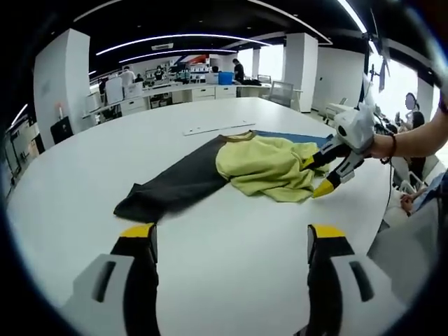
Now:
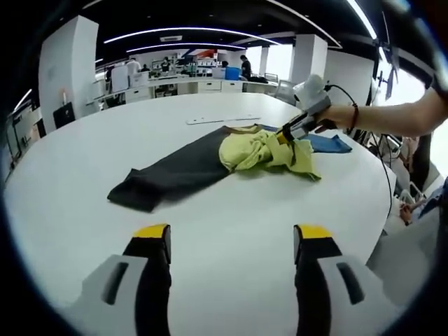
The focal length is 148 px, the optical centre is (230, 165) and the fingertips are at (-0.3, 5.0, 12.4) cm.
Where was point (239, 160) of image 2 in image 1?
[236, 169]
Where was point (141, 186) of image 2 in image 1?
[145, 201]
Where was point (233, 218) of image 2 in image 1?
[233, 225]
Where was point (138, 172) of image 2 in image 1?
[141, 187]
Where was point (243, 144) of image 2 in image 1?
[238, 152]
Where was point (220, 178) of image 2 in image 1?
[219, 188]
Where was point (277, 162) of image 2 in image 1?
[273, 168]
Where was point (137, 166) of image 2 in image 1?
[139, 180]
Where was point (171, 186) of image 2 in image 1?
[173, 199]
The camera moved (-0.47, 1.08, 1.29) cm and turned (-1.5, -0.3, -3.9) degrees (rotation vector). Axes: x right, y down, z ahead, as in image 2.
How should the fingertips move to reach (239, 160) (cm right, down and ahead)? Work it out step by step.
In image 1: (236, 169)
Lens distortion: small
Corrected for the turn = (236, 169) rotated by (1.5, 0.3, 3.9) degrees = (237, 166)
Disparity in y = 166 − 160 = 6 px, too small to triangulate
Estimated depth ≈ 29.1 cm
Right of the camera = (x − centre x) × depth / focal length = (239 − 230) × 29.1 / 148 = 1.8 cm
Down from the camera = (y − centre y) × depth / focal length = (160 − 165) × 29.1 / 148 = -1.0 cm
Offset = (right, down, depth) − fingertips = (1.8, -1.0, 29.1) − (-0.3, 5.0, 12.4) = (2.1, -6.0, 16.7) cm
Between the fingers? no
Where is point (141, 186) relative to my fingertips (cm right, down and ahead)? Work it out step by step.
In image 1: (145, 201)
Lens distortion: too large to triangulate
Estimated depth ≈ 20.9 cm
Right of the camera ≈ -14.5 cm
Down from the camera ≈ 3.5 cm
Offset = (right, down, depth) − fingertips = (-14.5, 3.5, 20.9) − (-0.3, 5.0, 12.4) = (-14.2, -1.5, 8.5) cm
Between the fingers? no
